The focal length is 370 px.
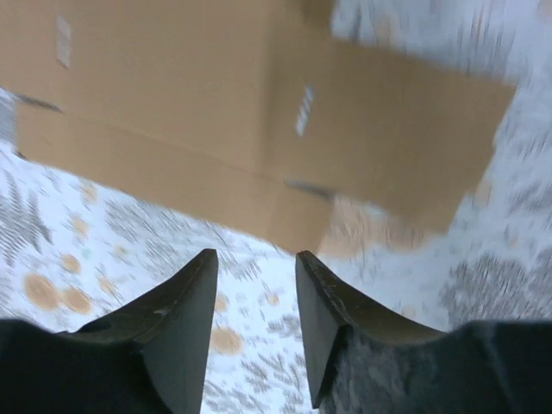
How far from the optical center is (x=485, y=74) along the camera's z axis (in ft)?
0.680

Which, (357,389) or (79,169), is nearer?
(357,389)

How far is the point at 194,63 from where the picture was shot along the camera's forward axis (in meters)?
0.239

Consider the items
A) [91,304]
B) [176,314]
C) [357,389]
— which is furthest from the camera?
[91,304]

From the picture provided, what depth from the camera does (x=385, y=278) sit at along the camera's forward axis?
261 millimetres

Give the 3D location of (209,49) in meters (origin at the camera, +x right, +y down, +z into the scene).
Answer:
(-0.042, -0.099, 0.234)

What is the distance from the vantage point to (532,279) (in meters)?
0.239

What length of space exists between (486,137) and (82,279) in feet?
1.089

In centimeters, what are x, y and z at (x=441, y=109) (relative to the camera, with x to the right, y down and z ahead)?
(9.4, -5.6, 21.7)

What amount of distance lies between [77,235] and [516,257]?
12.92 inches

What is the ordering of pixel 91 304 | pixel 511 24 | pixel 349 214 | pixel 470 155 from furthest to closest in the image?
pixel 91 304
pixel 349 214
pixel 470 155
pixel 511 24

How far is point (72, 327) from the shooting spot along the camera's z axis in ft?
1.153

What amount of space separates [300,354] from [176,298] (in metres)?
0.234

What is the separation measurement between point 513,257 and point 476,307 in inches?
1.65

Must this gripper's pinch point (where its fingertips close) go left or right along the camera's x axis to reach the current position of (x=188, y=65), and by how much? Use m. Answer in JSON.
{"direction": "left", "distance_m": 0.049}

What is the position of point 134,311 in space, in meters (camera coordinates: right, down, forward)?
(-0.032, 0.024, 0.083)

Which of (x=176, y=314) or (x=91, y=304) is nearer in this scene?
(x=176, y=314)

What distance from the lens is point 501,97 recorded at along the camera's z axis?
20.9 cm

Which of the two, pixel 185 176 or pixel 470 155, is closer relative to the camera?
pixel 470 155

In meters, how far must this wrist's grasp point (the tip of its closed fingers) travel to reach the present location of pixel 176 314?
0.070

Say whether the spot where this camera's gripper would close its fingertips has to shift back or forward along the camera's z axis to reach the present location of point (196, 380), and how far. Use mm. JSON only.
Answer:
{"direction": "back", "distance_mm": 48}

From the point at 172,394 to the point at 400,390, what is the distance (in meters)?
0.046

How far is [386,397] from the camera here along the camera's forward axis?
2.15 inches

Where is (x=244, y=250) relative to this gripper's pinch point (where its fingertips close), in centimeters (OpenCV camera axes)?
(-1.6, 1.3, 13.0)

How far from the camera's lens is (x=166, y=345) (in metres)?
0.068

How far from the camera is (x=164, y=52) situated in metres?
0.241

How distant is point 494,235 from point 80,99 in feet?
0.970
